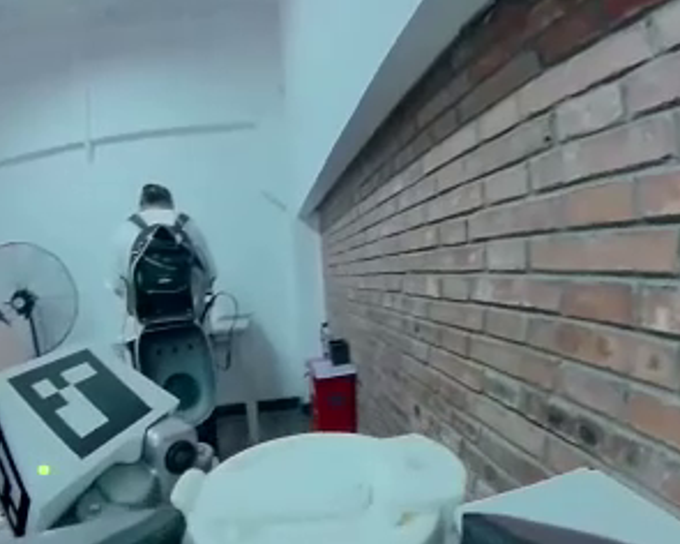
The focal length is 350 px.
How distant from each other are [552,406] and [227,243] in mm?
2234

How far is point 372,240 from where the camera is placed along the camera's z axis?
4.188 feet

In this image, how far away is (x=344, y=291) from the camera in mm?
1750

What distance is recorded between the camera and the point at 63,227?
2.092 m

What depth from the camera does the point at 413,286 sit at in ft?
3.050

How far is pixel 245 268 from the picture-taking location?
93.46 inches

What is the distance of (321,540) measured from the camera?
6.1 cm

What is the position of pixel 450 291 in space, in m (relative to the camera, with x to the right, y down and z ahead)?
(0.240, 0.039, 0.740)

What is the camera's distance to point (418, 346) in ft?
2.978

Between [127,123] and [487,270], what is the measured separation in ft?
8.480

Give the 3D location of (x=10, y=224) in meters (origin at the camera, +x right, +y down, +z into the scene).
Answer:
(-2.396, -0.446, 1.983)

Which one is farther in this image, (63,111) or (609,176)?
(63,111)

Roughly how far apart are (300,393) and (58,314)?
1.846 metres

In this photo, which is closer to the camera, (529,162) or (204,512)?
(204,512)

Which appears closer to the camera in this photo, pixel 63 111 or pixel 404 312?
pixel 404 312

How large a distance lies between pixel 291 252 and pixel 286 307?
39.1 cm

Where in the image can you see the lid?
(319, 531)

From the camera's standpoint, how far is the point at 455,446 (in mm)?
706
